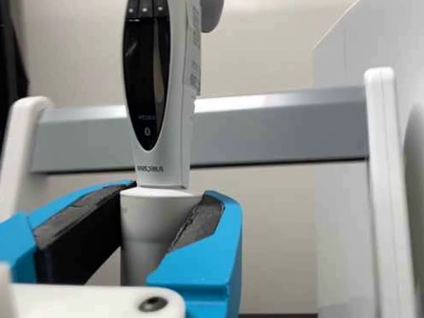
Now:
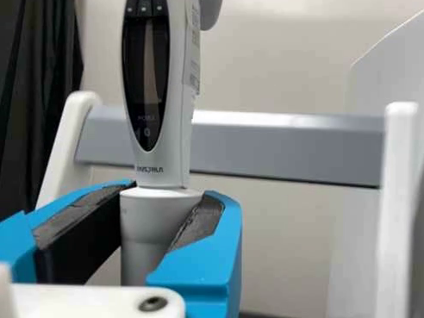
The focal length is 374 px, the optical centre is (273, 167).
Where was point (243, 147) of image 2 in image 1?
[218, 134]
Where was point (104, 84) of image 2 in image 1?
[54, 97]
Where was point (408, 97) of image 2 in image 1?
[382, 64]
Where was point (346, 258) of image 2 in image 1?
[332, 243]
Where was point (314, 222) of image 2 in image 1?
[293, 215]
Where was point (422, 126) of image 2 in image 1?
[399, 93]
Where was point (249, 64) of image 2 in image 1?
[207, 61]
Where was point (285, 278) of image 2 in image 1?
[270, 275]
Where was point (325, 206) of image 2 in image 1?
[302, 197]
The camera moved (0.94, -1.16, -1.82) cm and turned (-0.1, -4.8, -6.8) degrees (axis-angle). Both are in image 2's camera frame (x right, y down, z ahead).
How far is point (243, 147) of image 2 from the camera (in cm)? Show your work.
Same point in image 1: (218, 134)
Lens distortion: small
Without the rotation = (218, 134) rotated by (0.1, 4.8, 6.8) degrees = (254, 129)
Disparity in y = 129 - 147 = -18 px
Pixels from centre = 129 - 167 = -38 px
Depth = (focal length * move down - pixels from centre * move ahead) / disparity = (374 * (-1.16) - (-38) * (-1.82)) / (-18) = (-433.84 - 69.16) / (-18) = -503 / (-18) = 27.9 cm
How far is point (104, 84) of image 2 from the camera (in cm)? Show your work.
Same point in image 1: (54, 97)
Lens distortion: small
Without the rotation = (54, 97) rotated by (0.1, 4.8, 6.8) degrees = (103, 77)
Disparity in y = 77 - 84 = -7 px, too small to triangulate
Depth ~ 106.1 cm
